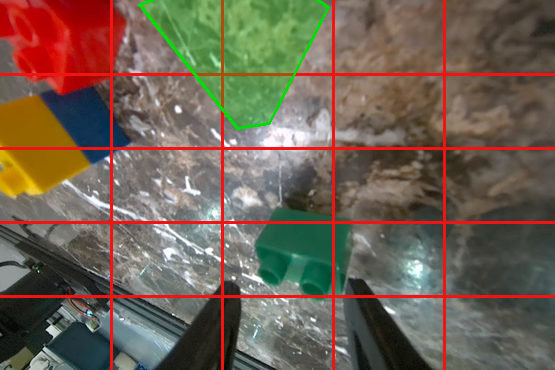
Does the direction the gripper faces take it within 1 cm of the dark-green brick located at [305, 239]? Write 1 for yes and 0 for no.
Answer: 0
